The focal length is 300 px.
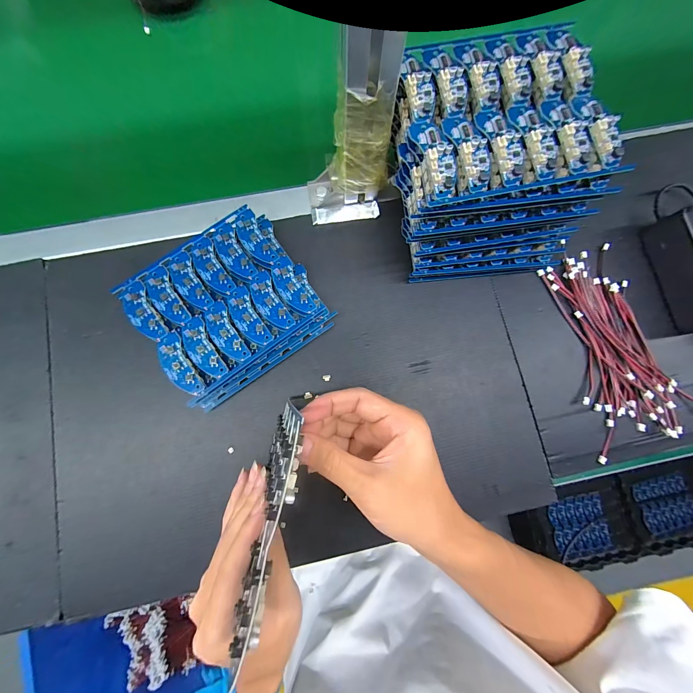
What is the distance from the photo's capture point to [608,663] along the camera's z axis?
0.205 meters

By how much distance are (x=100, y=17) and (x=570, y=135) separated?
0.875 meters

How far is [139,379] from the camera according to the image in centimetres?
31.3

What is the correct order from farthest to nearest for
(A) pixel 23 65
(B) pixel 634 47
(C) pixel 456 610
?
(B) pixel 634 47 → (A) pixel 23 65 → (C) pixel 456 610

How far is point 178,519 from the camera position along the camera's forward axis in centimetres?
29.4

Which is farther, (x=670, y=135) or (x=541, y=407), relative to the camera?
(x=670, y=135)

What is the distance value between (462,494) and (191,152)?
3.499 feet

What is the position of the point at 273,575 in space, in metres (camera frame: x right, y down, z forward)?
(-0.051, 0.161, 0.208)

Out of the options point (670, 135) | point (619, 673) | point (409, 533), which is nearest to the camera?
point (409, 533)

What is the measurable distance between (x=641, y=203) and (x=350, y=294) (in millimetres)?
356

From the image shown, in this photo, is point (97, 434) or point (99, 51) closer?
point (97, 434)

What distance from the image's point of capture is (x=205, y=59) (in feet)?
2.300

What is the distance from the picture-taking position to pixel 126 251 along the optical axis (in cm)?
33.8

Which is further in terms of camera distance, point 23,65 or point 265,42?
point 265,42

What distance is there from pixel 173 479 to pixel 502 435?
1.118 feet

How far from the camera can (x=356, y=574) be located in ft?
1.182

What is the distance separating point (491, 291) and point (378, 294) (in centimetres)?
12.9

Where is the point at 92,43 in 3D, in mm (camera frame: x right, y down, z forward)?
(-514, -614, 601)

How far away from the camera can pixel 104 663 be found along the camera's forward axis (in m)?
0.769

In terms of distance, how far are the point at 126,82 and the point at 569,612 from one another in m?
1.151

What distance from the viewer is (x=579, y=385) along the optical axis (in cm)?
32.3

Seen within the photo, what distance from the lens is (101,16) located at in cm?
57.2

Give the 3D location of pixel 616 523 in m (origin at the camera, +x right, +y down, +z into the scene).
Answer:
(0.758, 0.496, 0.832)
